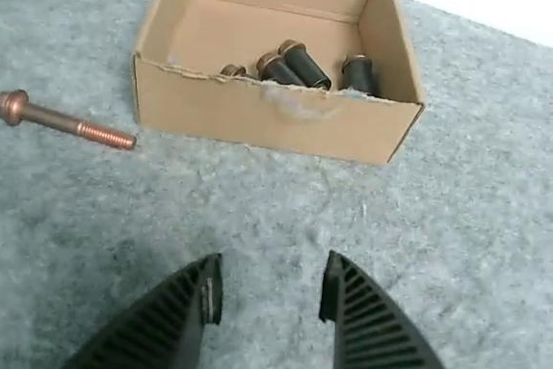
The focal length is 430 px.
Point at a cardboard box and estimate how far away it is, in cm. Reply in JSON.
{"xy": [226, 8], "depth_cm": 33.7}
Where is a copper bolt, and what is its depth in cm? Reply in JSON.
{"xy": [12, 106], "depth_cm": 23.0}
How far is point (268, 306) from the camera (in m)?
0.195
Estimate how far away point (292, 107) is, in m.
0.227
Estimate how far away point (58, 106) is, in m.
0.250
